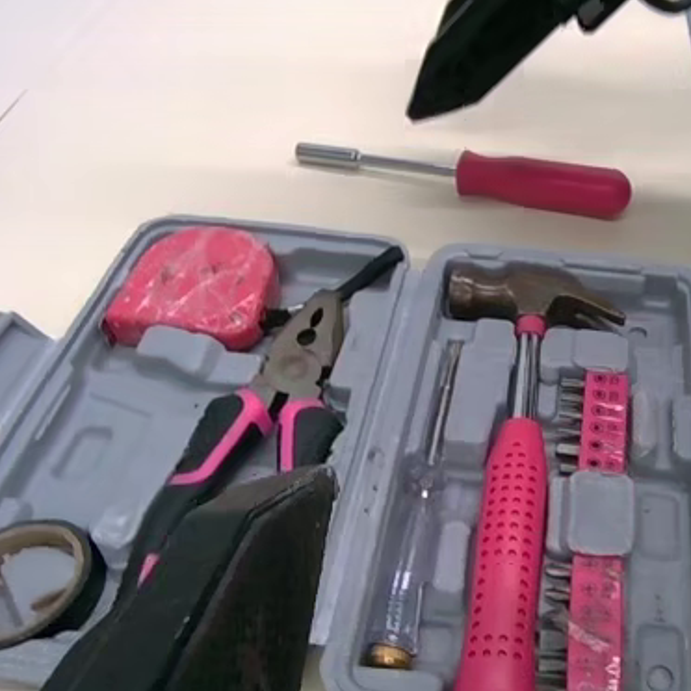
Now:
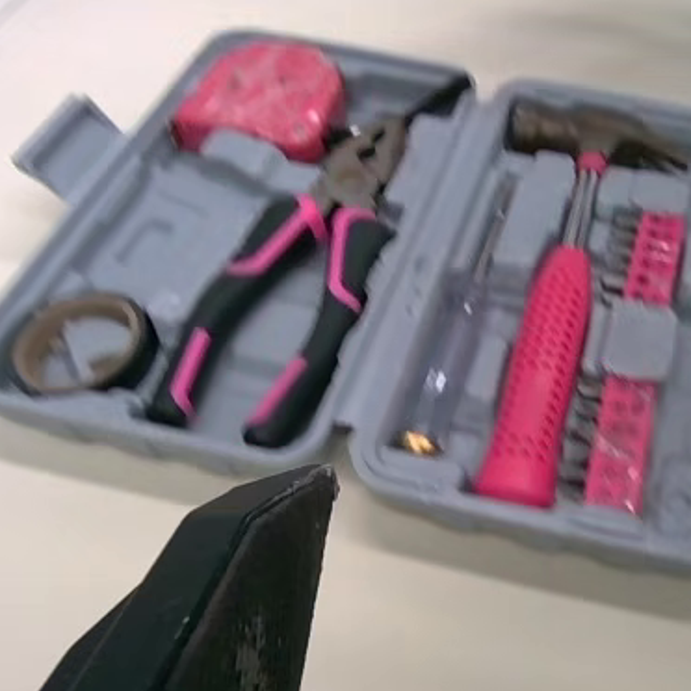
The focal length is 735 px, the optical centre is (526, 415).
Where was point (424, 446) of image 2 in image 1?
[397, 658]
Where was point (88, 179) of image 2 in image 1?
[18, 394]
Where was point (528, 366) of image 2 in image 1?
[494, 556]
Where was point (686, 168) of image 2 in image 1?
[622, 321]
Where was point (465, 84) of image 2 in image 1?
[398, 256]
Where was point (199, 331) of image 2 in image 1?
[150, 555]
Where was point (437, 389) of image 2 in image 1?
[403, 589]
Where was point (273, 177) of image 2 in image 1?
[213, 370]
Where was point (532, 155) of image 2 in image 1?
[471, 322]
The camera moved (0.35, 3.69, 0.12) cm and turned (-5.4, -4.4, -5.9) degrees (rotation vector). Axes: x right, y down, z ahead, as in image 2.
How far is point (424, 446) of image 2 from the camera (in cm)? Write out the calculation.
Match in image 1: (397, 658)
Lens distortion: small
With the camera's turn undone = (397, 658) rotated by (5.4, 4.4, 5.9) degrees = (437, 570)
Shift in y = 570 - 446 = 124 px
Pixels from centre = 570 - 415 = 155 px
Depth = (focal length * move down - pixels from centre * move ahead) / shift = (735 * 3.69 - 155 * 0.12) / 124 = (2712.15 - 18.6) / 124 = 2693.55 / 124 = 21.7 cm
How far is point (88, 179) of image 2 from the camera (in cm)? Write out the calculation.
Match in image 1: (18, 394)
Lens distortion: too large to triangulate
Depth: about 26.2 cm
